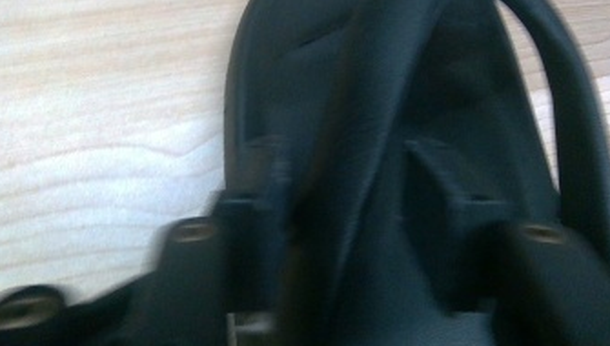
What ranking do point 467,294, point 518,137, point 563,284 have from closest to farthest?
point 563,284, point 467,294, point 518,137

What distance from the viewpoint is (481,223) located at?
7.5 cm

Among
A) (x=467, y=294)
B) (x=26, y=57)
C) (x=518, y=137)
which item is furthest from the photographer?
(x=26, y=57)

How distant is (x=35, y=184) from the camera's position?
0.155m

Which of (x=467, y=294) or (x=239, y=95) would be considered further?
(x=239, y=95)

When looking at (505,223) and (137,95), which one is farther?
(137,95)

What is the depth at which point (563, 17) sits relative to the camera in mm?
198

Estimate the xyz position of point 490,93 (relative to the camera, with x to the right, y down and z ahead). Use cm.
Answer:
(7.9, -3.4, 16.6)

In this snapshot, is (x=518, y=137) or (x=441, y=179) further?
(x=518, y=137)

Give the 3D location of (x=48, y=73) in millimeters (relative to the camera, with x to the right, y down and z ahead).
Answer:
(-115, -44, 175)

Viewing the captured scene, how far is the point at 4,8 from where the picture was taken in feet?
0.619

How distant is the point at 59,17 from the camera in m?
0.187

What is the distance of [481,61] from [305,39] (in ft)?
0.258

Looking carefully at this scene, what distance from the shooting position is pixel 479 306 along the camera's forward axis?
0.078m

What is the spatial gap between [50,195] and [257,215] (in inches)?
4.68

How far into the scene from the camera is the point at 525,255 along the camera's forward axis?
0.063 meters

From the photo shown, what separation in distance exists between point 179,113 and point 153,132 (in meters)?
0.013

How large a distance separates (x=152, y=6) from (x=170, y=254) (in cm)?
16.8

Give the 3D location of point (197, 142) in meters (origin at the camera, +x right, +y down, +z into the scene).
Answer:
(-0.045, -0.013, 0.164)

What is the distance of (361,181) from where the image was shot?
9.1 centimetres

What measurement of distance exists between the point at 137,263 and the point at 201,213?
0.092 ft

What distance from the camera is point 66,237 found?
14.8 cm
